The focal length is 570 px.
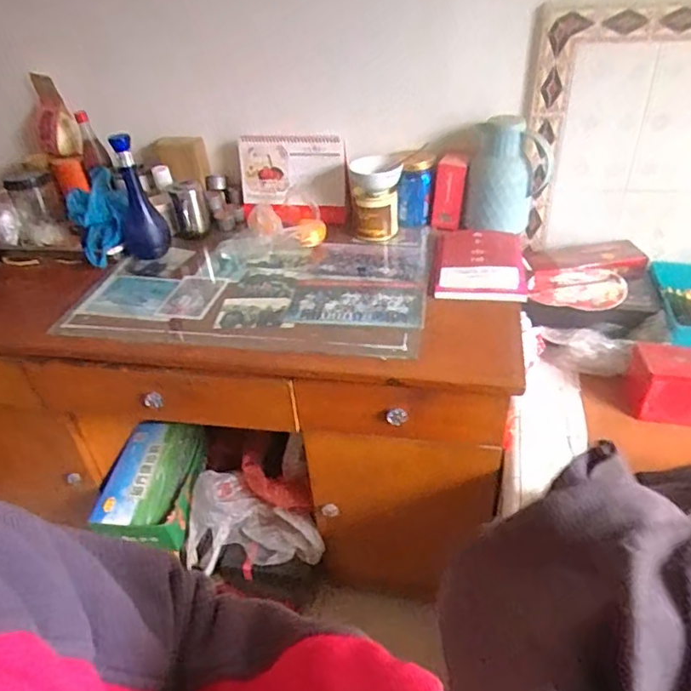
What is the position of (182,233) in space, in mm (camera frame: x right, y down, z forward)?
(-386, -265, 1337)

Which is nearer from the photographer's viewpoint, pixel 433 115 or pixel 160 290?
pixel 160 290

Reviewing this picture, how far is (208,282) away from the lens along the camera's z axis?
1194 millimetres

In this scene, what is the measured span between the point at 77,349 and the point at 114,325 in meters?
0.082

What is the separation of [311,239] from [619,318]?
0.662 meters

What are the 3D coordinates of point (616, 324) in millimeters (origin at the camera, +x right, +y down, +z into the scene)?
(555, -43, 1157)

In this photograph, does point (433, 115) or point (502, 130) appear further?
point (433, 115)

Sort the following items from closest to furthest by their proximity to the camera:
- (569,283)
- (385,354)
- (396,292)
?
(385,354) → (396,292) → (569,283)

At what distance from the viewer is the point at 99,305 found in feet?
3.738

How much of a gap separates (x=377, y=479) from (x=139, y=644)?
0.855 m

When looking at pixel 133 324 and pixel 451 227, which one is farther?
pixel 451 227

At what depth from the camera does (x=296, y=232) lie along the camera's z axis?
3.926 ft

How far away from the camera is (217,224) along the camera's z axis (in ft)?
4.568

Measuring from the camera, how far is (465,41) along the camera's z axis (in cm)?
114.9

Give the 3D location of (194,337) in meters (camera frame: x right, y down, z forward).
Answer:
(-0.276, -0.015, 1.033)

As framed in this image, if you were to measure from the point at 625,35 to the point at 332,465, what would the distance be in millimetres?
957

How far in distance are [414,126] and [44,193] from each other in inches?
36.44

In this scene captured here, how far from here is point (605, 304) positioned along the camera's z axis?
1.166 m

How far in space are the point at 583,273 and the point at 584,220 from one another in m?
0.147

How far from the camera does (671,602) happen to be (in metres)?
0.183

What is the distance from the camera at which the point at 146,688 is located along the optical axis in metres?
0.275

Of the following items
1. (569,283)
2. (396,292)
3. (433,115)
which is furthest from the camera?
(433,115)

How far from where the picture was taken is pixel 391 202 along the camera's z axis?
3.969 ft
